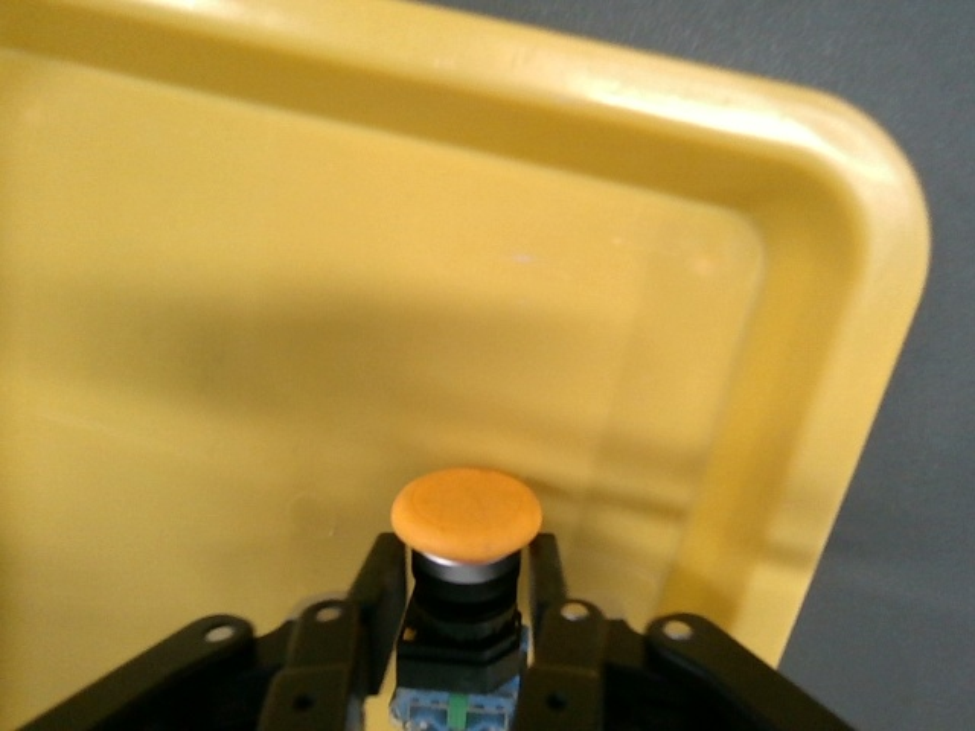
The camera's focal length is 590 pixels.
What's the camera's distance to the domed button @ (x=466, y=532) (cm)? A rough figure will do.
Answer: 14 cm
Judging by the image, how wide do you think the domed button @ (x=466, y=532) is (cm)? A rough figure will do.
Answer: 4 cm
